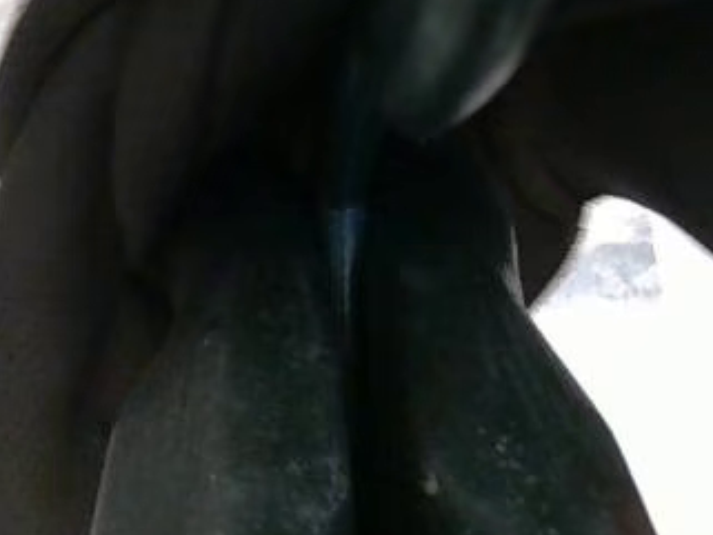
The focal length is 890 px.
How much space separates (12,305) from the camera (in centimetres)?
8.5

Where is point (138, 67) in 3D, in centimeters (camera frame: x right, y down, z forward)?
(-1.8, -1.6, 7.1)

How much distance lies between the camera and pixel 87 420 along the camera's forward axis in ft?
0.29

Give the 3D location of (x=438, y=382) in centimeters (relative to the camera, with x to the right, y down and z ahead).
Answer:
(0.5, 0.7, 6.0)

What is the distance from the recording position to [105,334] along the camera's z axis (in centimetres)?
8.5

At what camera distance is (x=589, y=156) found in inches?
3.91

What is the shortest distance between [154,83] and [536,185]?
52 millimetres

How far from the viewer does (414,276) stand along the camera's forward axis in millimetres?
68

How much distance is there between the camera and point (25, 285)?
8.3cm

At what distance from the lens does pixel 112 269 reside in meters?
0.08

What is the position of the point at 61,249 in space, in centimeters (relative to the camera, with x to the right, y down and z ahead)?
(-2.7, -0.2, 8.1)

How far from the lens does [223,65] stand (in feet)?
0.23

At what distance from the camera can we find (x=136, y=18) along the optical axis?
0.07 meters
